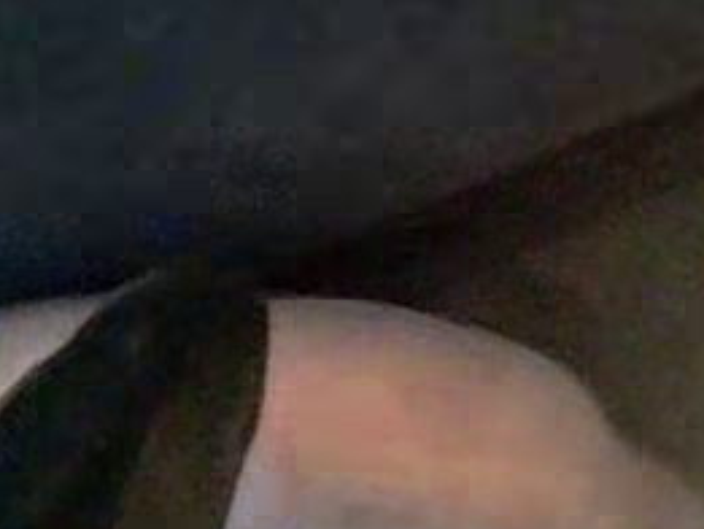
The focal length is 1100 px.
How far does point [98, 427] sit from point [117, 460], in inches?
0.1 in

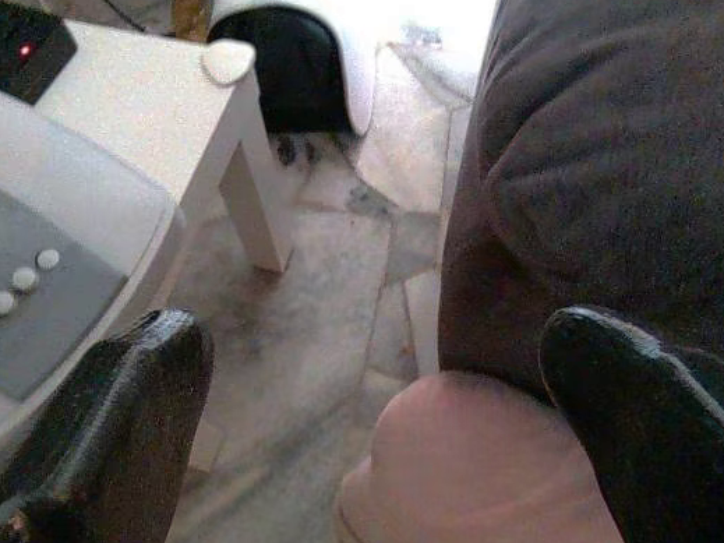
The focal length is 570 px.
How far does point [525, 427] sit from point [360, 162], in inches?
21.8 in

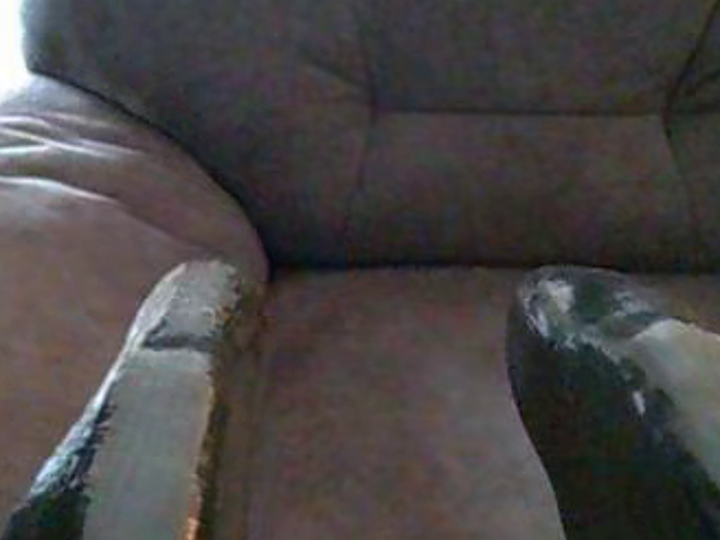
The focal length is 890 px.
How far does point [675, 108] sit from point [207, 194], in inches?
14.3 in

